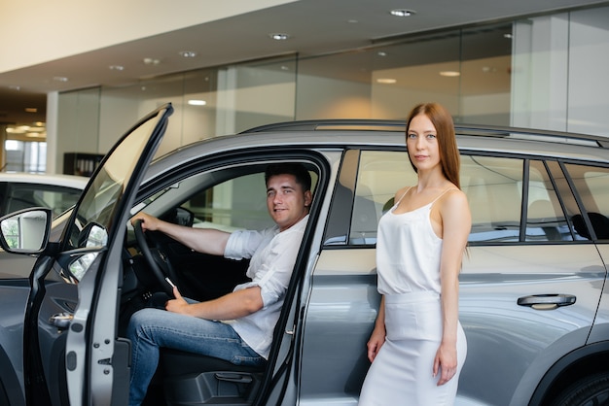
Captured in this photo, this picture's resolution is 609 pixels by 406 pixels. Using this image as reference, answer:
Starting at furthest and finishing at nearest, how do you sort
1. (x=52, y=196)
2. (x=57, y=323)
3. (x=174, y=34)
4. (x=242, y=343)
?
(x=174, y=34)
(x=52, y=196)
(x=242, y=343)
(x=57, y=323)

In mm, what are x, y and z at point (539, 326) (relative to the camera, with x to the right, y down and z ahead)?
(762, 402, 2457)

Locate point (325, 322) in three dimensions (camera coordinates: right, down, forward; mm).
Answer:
(67, 383, 2414)

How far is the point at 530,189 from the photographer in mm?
2629

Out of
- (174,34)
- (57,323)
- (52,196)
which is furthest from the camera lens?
(174,34)

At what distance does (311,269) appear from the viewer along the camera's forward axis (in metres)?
2.45

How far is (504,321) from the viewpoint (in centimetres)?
245

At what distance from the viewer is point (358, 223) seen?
99.7 inches

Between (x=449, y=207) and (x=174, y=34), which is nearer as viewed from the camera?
(x=449, y=207)

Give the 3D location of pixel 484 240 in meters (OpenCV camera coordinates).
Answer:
(0.61, 0.13, 2.56)

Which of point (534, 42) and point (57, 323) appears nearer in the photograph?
point (57, 323)

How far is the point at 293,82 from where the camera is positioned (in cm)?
999

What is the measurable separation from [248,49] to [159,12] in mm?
1335

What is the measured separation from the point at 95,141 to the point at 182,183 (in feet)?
38.7

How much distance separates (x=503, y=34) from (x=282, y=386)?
601 cm

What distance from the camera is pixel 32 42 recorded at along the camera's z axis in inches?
473

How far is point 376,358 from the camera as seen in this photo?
7.80 feet

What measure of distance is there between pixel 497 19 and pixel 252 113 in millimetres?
4052

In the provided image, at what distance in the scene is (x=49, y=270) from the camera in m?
2.42

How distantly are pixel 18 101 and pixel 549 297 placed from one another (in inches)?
685

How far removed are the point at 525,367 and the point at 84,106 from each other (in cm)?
1368

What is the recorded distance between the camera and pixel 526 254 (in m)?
2.54

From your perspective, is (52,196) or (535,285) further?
(52,196)
